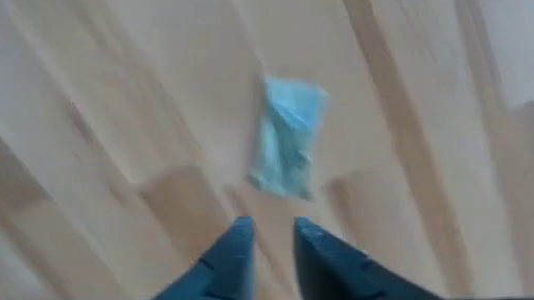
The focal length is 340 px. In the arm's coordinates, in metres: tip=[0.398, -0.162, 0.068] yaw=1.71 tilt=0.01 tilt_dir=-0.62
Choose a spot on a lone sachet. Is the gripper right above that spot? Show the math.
Lone sachet: at (287, 137)
Spot straight below the gripper: (263, 157)
Offset right in the picture ≈ 0.012 m
Offset up in the picture ≈ 0.010 m
Picture right, in the arm's axes = (cos(yaw), sin(yaw)) = (cos(1.71), sin(1.71)) = (-0.139, 0.990)
Picture up, in the arm's axes = (-sin(yaw), cos(yaw)) = (-0.990, -0.139)
Move = offset right × picture right + offset up × picture up = 0.012 × (-0.139, 0.990) + 0.010 × (-0.990, -0.139) = (-0.012, 0.010) m
Target = tip + move = (0.398, -0.162) + (-0.012, 0.010) = (0.386, -0.152) m
Distance to move = √((-0.012)² + 0.010²) = 0.016 m
Lined up (within 0.02 m)? 0.016 < 0.02, so yes
